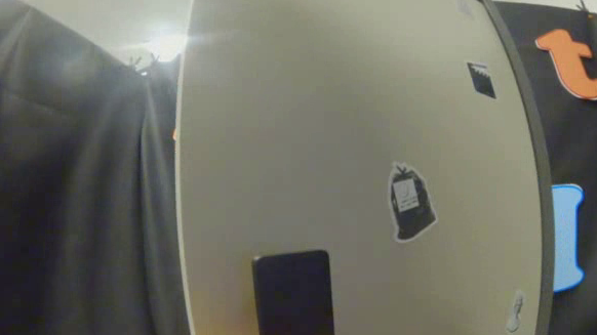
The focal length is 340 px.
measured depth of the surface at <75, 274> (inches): 28.2
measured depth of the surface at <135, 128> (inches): 39.5
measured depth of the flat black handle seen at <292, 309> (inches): 4.2
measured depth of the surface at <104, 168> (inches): 34.4
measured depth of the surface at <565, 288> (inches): 24.1
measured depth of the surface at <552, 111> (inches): 28.1
